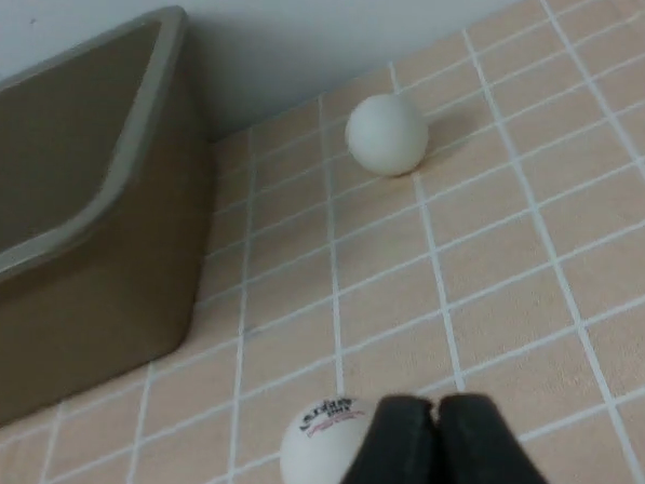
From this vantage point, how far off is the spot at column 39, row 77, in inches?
About 22.7 inches
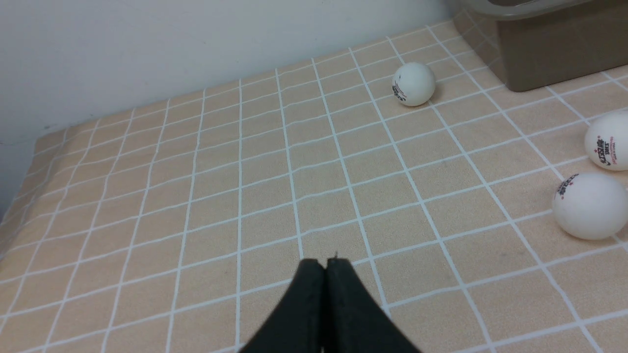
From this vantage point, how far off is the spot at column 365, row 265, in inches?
About 11.7 inches
